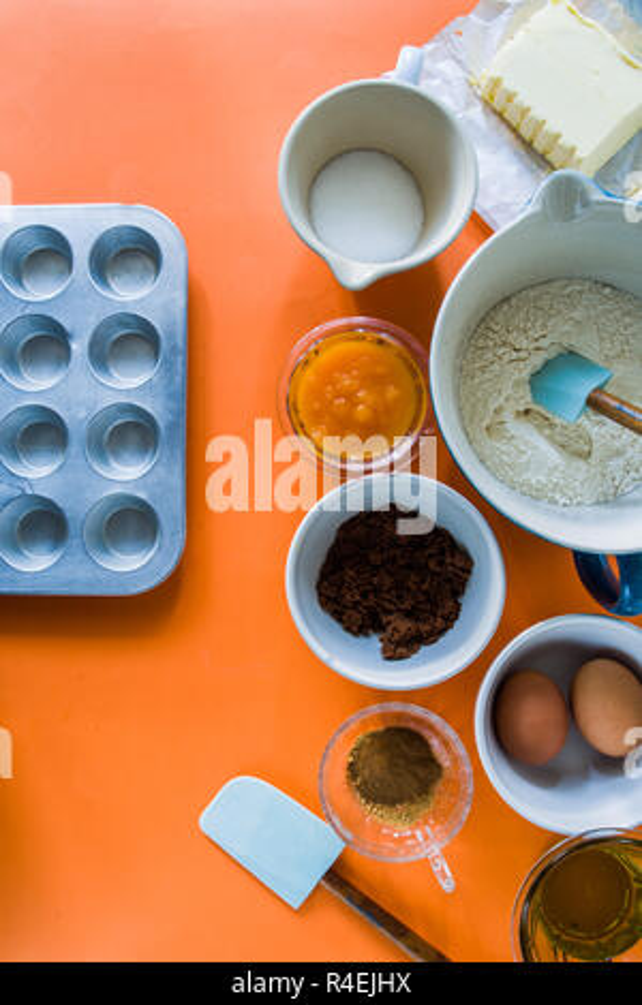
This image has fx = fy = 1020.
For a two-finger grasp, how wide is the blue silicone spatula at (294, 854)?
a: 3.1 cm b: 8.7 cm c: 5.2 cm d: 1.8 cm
c
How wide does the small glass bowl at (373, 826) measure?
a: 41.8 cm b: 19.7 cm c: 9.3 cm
c
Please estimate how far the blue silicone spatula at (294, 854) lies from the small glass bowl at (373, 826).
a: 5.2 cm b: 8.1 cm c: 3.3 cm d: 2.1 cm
a
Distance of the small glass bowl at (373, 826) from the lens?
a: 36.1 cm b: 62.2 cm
b
